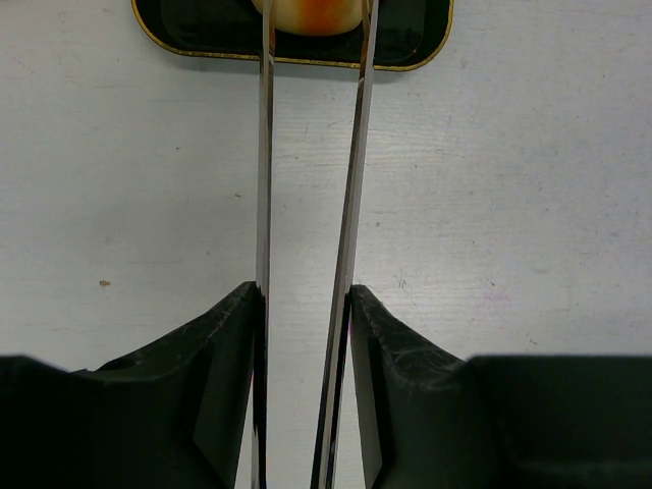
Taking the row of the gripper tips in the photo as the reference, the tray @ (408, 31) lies above it.
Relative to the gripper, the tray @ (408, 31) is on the right.
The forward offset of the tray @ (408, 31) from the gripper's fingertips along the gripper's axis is 0.181 m.
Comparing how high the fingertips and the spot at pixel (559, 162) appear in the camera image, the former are lower.
